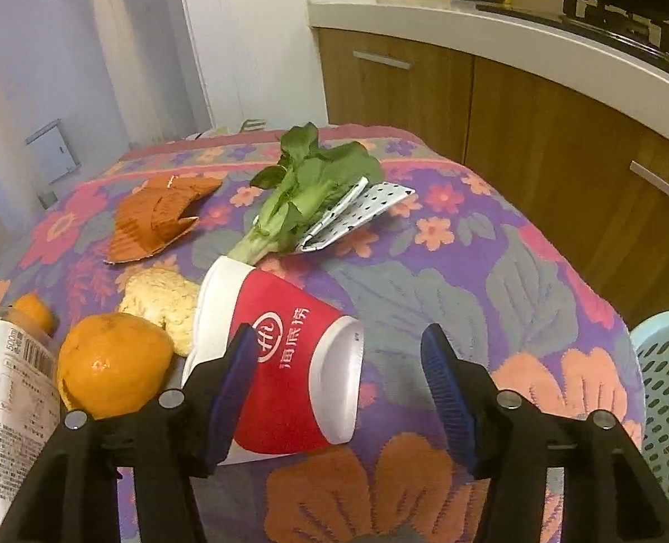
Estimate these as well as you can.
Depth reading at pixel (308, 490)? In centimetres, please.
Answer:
11.9
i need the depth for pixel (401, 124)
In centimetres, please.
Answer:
53.3
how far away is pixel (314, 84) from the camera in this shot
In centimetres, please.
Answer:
66.4
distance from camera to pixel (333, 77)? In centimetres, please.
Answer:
62.9
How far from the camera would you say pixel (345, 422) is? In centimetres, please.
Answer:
12.2
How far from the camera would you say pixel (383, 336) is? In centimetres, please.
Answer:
16.4
